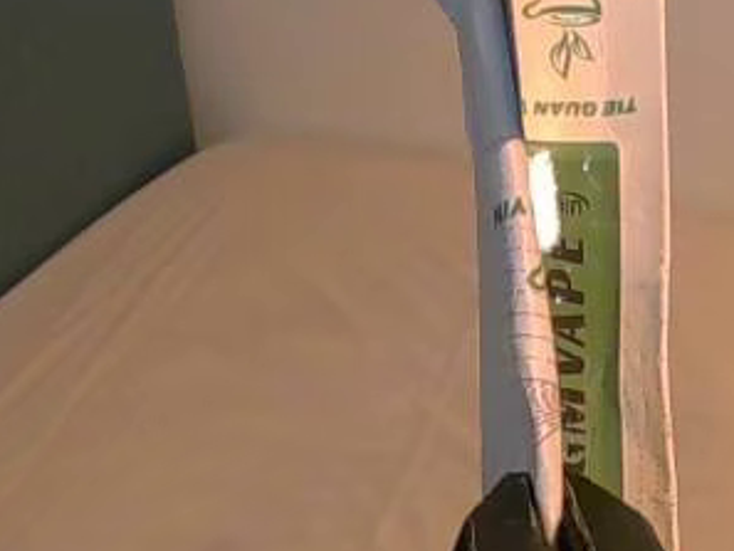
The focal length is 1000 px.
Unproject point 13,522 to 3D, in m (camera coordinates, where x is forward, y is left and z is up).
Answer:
(0.624, 0.214, -0.151)

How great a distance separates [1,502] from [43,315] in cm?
20.7

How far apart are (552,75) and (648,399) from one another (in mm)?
49

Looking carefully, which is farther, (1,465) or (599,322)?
(1,465)

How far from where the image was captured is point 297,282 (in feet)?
2.680

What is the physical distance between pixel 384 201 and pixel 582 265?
0.759 meters

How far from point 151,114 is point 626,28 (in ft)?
2.791

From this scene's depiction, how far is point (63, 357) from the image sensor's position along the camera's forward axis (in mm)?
766

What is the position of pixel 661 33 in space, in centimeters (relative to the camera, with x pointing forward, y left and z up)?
(15.1, -4.4, 3.6)

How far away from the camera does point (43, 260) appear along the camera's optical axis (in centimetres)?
87.6

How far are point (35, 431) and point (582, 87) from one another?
61.9 centimetres

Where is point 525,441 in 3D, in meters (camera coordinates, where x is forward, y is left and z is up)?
(0.109, -0.017, -0.018)

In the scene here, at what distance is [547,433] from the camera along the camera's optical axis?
0.349 ft

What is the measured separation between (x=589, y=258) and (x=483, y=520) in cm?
5.9

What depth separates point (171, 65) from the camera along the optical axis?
97.6 cm

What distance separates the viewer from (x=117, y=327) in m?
0.791

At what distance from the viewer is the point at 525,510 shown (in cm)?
9.3

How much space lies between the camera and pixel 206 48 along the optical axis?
0.991 m

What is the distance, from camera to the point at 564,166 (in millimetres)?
144
